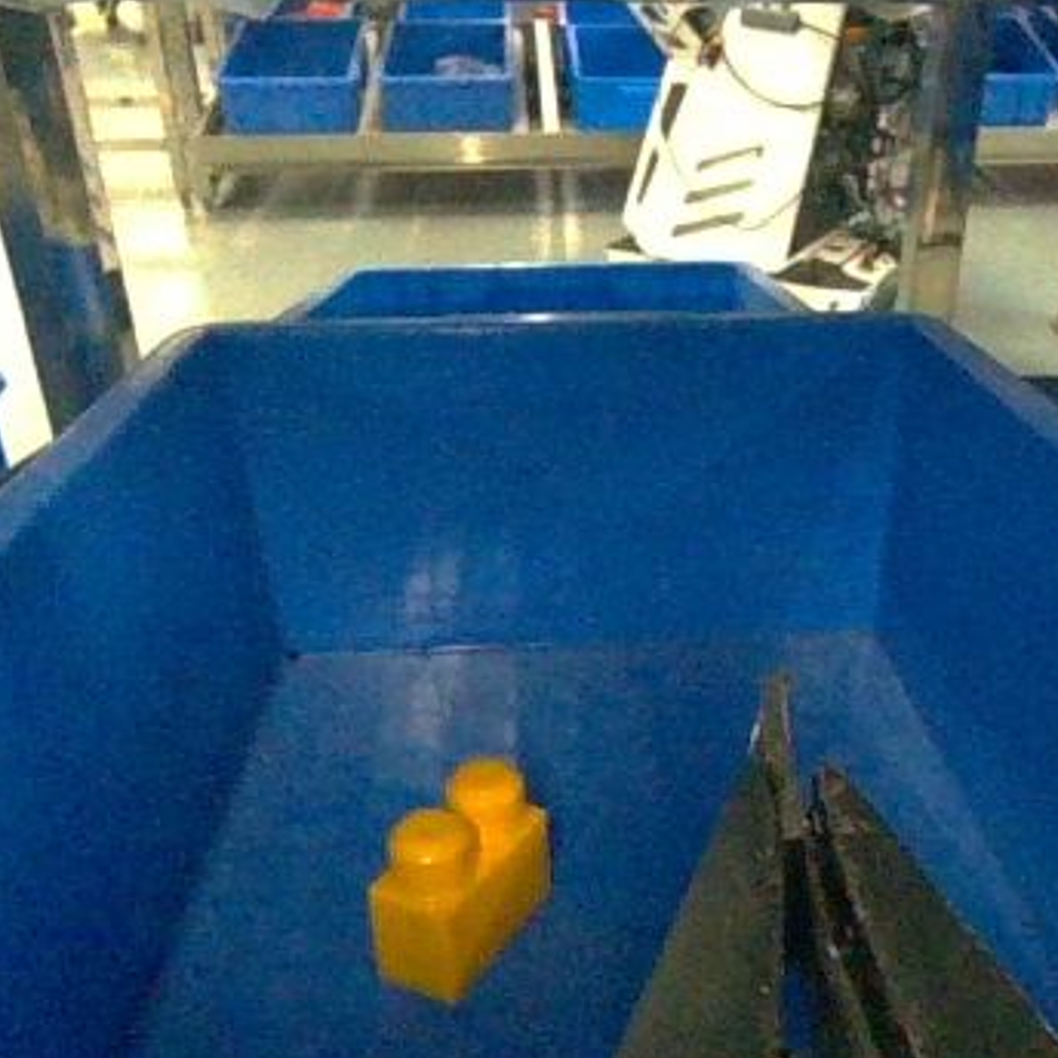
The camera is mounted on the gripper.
<question>From this photo, how wide is the yellow block? Give it in cm. Digits only.</question>
<answer>7.4</answer>
